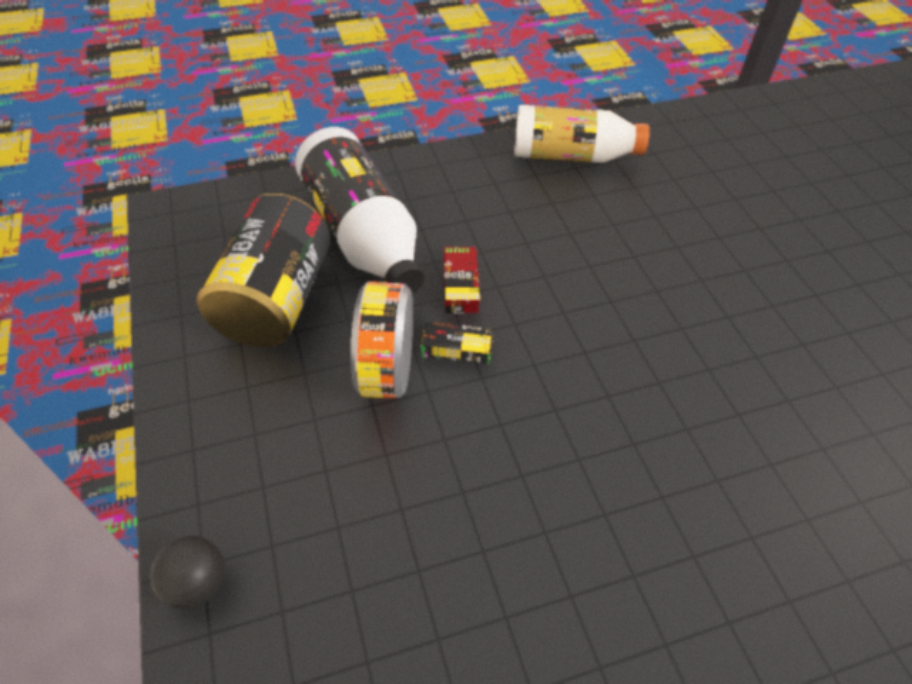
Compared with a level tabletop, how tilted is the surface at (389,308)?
6°

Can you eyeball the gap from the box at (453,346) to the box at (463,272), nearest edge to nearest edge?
0.9in

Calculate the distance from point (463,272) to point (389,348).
5.7in

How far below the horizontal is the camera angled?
52°

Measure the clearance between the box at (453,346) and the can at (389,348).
0.3in

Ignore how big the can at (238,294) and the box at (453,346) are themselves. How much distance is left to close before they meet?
3.9in

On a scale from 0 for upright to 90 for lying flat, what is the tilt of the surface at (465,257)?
90°

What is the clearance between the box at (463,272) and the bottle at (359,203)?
0.8in

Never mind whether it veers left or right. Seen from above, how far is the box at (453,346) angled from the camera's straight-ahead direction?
84°

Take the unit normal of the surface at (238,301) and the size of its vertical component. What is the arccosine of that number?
90°

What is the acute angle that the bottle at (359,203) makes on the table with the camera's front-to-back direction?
28°

